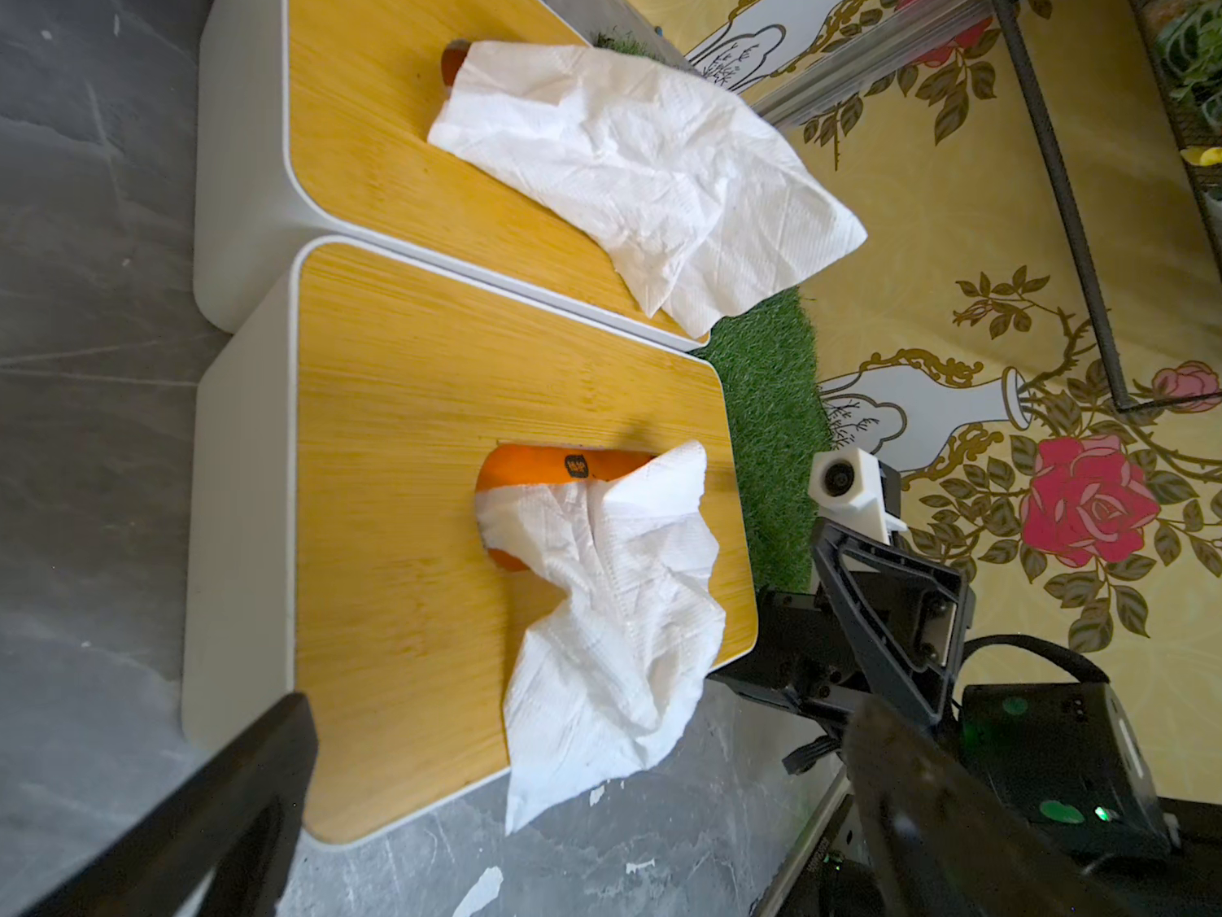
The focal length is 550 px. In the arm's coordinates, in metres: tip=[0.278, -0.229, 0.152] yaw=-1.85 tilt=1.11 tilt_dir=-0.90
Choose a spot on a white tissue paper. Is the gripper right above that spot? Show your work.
White tissue paper: pixel (614, 661)
Going straight down, the gripper lands at: (404, 701)
Offset right in the picture ≈ 0.053 m
Offset up in the picture ≈ 0.007 m
Picture right, in the arm's axes = (cos(yaw), sin(yaw)) = (cos(-1.85), sin(-1.85)) = (-0.276, -0.961)
Picture up, in the arm's axes = (-sin(yaw), cos(yaw)) = (0.961, -0.276)
Move = offset right × picture right + offset up × picture up = 0.053 × (-0.276, -0.961) + 0.007 × (0.961, -0.276) = (-0.008, -0.053) m
New position = tip + move = (0.278, -0.229) + (-0.008, -0.053) = (0.270, -0.282) m
Length of the move = √((-0.008)² + (-0.053)²) = 0.054 m
Lined up (within 0.02 m)? 0.054 ≥ 0.02, so no
